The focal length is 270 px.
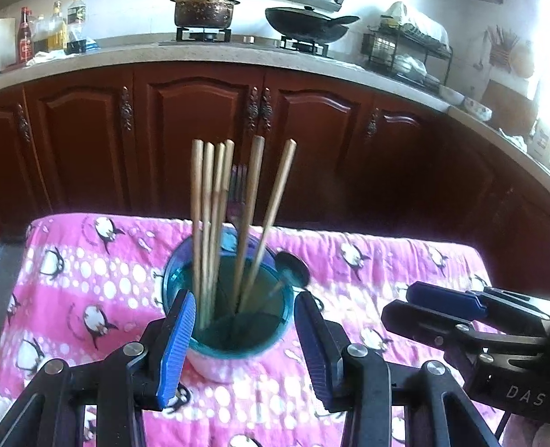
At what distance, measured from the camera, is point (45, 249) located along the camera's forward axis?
1.024 ft

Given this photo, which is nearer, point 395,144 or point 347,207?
point 395,144

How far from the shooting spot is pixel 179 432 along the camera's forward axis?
0.212m

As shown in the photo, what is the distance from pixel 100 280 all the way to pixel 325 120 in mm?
830

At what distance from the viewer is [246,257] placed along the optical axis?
271 millimetres

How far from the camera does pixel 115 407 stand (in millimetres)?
49

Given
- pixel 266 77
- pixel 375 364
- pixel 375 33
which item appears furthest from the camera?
pixel 375 33

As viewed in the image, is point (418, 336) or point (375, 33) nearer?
point (418, 336)

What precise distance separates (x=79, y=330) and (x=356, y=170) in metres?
1.037

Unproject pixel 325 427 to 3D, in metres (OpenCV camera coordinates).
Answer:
(0.065, 0.229, 0.246)

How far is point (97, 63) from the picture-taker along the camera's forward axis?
57.0 centimetres

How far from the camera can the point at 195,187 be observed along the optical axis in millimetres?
236

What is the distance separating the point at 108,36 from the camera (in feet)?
2.928

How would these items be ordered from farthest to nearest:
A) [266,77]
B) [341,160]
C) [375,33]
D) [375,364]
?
[375,33], [341,160], [266,77], [375,364]

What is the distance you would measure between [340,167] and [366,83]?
13.58 inches

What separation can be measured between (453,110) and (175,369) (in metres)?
1.244

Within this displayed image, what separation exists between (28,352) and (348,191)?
3.709 feet

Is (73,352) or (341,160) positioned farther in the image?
(341,160)

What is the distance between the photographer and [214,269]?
0.264 m

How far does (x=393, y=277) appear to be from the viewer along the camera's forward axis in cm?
42.5

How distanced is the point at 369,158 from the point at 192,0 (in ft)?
2.873

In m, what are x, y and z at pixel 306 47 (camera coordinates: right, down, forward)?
(0.148, -0.709, 0.944)

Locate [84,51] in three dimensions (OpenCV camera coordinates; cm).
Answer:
(-67.5, -65.7, 68.1)
